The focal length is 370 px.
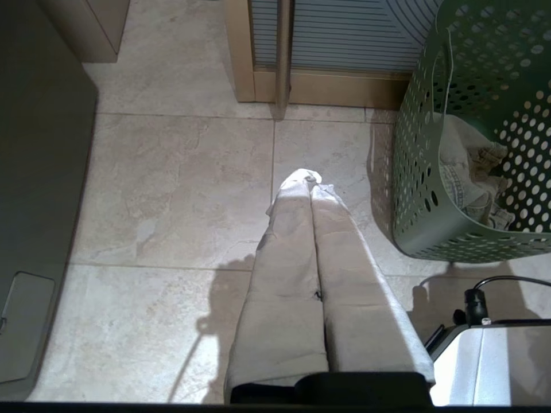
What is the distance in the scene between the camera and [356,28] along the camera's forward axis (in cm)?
62.2

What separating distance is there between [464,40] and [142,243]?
70.2 centimetres

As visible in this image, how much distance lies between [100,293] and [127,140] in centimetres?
33.9

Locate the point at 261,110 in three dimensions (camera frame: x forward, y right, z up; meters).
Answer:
(0.852, -0.033, 0.218)

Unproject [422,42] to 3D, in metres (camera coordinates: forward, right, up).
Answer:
(0.645, 0.254, 0.283)

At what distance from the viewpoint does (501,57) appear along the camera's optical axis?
2.054 ft

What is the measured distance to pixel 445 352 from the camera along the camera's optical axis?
454 mm

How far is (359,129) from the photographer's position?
84.8 centimetres

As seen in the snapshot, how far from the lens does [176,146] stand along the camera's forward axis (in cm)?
83.0

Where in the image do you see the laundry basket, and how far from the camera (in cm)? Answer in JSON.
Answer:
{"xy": [510, 143], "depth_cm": 70.9}

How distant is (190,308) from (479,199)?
23.11 inches

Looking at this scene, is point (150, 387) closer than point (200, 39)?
Yes

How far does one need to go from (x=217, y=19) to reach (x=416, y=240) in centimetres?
72.7

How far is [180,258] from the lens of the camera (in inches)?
29.57

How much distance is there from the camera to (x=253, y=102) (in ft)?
2.80

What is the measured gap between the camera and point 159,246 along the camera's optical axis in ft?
2.49

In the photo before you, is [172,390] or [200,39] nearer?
[172,390]
